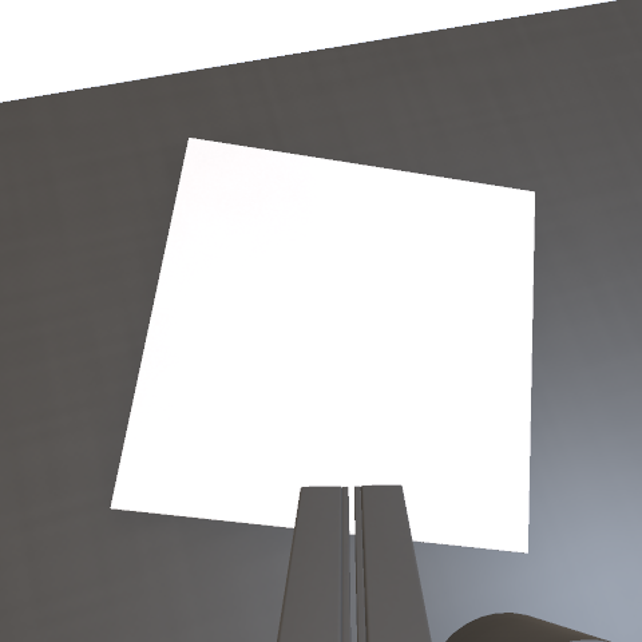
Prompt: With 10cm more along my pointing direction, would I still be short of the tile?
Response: No

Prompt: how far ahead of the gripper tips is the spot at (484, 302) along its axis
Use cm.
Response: 9.8cm more.

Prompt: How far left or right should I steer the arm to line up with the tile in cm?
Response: Close to 0.3cm to the left.

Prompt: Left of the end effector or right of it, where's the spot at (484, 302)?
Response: Easy: right.

